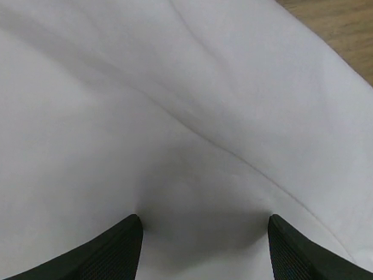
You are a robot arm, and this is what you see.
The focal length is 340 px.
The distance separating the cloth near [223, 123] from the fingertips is 1.7 inches.
